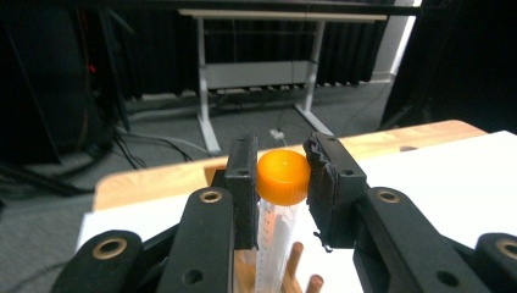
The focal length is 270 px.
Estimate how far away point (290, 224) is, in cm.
10.3
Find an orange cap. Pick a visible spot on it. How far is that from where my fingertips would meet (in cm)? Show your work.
Where the fingertips would meet: pixel (281, 164), depth: about 11.4 cm
Orange cap: pixel (282, 167), depth: about 9.1 cm
Ahead = object depth - fingertip depth = 9.1 - 11.4 = -2.3 cm
Right of the fingertips: about -0.1 cm
Down from the fingertips: about 0.0 cm
Total distance = sqrt(ahead^2 + right^2 + down^2) = sqrt((-2.3)^2 + (-0.1)^2 + 0.0^2) = 2.3 cm
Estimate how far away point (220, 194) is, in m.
0.073
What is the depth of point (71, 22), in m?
1.018
